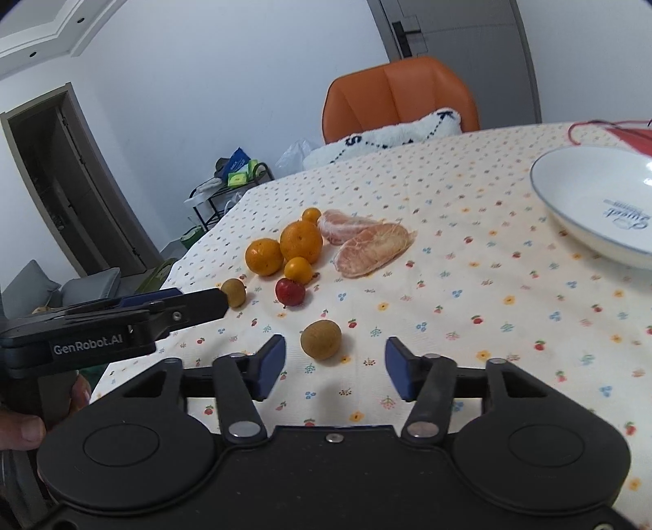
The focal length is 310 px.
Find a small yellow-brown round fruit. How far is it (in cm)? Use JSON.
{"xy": [322, 337], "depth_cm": 19.1}
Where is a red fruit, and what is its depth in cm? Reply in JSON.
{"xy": [290, 293], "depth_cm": 24.5}
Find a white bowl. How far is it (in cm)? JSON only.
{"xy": [587, 195], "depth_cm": 21.8}
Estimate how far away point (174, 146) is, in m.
2.021
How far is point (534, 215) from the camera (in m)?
0.236
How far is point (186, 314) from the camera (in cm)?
14.3
